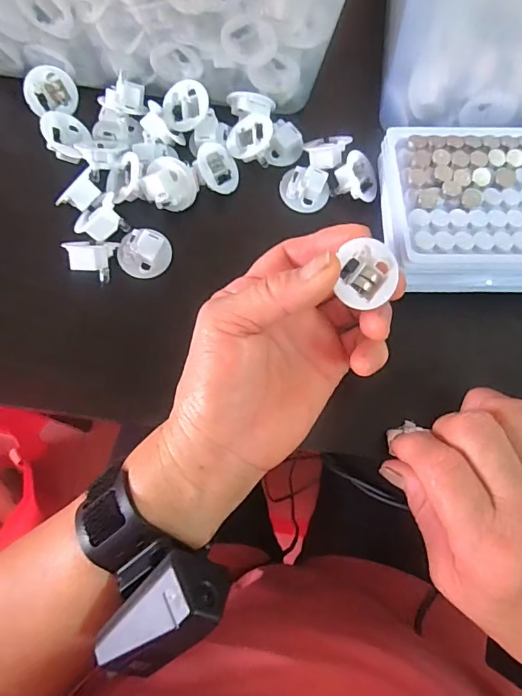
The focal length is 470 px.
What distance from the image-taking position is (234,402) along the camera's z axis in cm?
22.5

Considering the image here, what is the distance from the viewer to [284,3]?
0.258 metres

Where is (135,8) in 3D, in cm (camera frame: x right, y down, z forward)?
(-7.1, -19.4, 27.0)

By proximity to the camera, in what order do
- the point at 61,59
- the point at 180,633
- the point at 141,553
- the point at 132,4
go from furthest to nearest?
the point at 61,59
the point at 132,4
the point at 141,553
the point at 180,633

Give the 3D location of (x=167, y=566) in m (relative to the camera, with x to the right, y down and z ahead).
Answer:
(-0.042, 0.098, 0.213)

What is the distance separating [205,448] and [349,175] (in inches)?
7.72

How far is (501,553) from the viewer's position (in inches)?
7.71

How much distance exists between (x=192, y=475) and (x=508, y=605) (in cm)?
14.8

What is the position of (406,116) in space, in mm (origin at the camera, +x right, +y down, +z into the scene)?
(99, -157, 322)

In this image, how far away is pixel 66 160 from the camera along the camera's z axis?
1.043 feet

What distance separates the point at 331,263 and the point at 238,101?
17.3 cm

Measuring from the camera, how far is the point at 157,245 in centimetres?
29.1

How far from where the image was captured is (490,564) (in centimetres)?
19.8

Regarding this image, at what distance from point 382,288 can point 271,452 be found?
0.320 feet

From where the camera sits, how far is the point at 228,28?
0.913 ft

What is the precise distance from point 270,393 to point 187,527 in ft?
0.260

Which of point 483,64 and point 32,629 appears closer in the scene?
point 32,629

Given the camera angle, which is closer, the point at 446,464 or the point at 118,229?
the point at 446,464

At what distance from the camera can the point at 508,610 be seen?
20.0 cm

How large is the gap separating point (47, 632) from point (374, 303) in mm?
232

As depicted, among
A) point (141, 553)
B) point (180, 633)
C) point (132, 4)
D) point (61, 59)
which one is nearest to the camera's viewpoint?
point (180, 633)

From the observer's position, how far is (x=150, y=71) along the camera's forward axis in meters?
0.323

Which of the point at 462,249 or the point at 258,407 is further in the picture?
the point at 462,249
